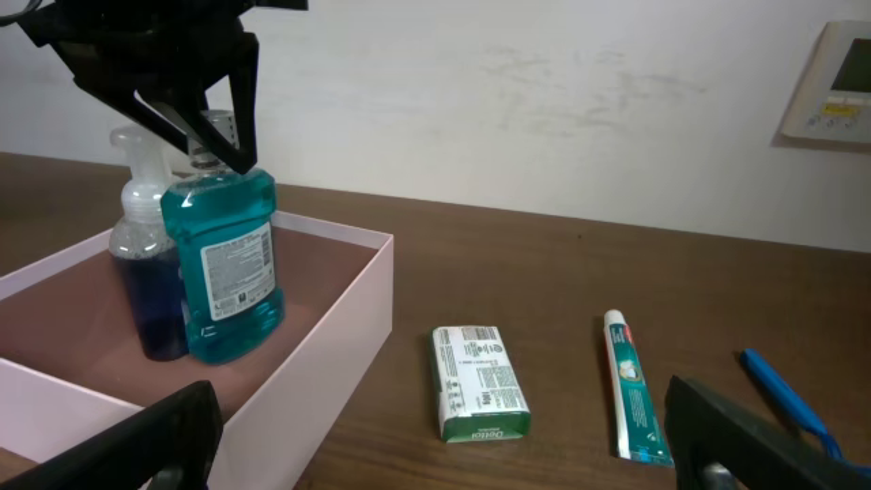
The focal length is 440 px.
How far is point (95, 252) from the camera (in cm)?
31.2
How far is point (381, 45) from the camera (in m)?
0.55
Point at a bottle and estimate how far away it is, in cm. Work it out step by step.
Pixel: (219, 204)
Edges: (179, 253), (272, 246)
Apparent size = sqrt((272 - 179)**2 + (253 - 246)**2) = 93 px
Actual size ~ 5.9 cm
Distance = focal length * actual size / apparent size = 440 * 5.9 / 93 = 27.9 cm
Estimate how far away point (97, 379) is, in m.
0.31
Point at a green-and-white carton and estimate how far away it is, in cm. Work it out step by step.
Pixel: (482, 403)
Edges: (437, 388), (514, 377)
Apparent size = sqrt((514 - 437)**2 + (388 - 377)**2) = 78 px
Actual size ~ 5.3 cm
Distance = focal length * actual size / apparent size = 440 * 5.3 / 78 = 29.9 cm
